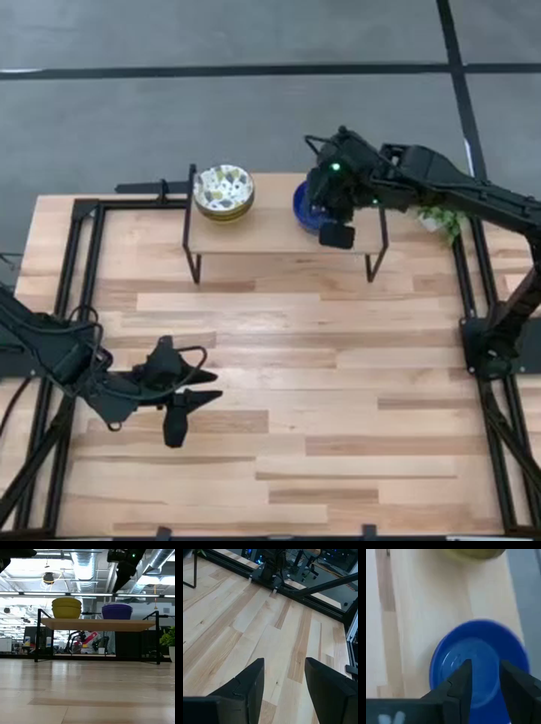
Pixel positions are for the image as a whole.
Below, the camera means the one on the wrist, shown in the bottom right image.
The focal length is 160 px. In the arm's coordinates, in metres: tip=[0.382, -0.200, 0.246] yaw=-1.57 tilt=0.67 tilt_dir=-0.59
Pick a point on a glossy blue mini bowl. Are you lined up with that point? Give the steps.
Glossy blue mini bowl: at (479, 658)
Spot straight below the gripper: (448, 665)
Error right in the image ≈ 0.042 m
Error up in the image ≈ 0.008 m
Image right, in the arm's axes = (cos(yaw), sin(yaw)) = (cos(-1.57), sin(-1.57)) = (0.001, -1.000)
Image up, in the arm's axes = (-sin(yaw), cos(yaw)) = (1.000, 0.001)
Move = error right × image right + error up × image up = 0.042 × (0.001, -1.000) + 0.008 × (1.000, 0.001) = (0.008, -0.042) m
Target = tip + move = (0.382, -0.200) + (0.008, -0.042) = (0.390, -0.242) m
Distance to move = √(0.008² + (-0.042)²) = 0.043 m
Lined up (within 0.02 m)? 0.043 ≥ 0.02, so no
